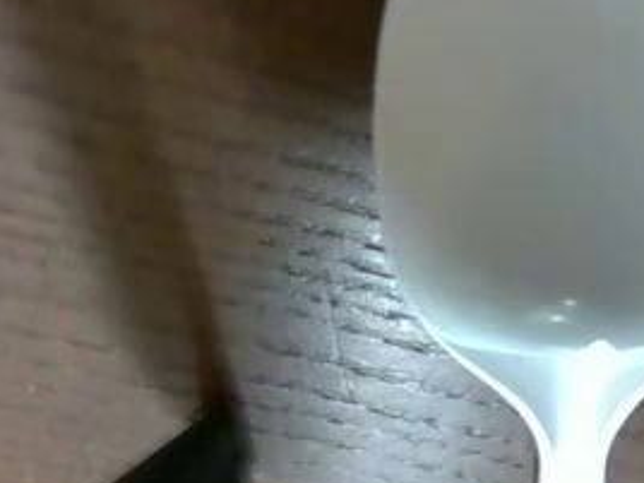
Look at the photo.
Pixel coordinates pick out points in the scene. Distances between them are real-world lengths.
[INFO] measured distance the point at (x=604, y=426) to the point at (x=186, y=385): 48 mm
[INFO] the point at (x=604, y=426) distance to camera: 83 mm
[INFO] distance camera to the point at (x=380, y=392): 93 mm
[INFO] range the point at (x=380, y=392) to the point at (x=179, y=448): 23 mm
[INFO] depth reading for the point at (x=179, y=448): 87 mm
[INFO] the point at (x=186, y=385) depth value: 95 mm
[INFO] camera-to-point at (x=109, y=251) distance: 83 mm
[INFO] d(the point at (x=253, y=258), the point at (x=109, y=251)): 14 mm
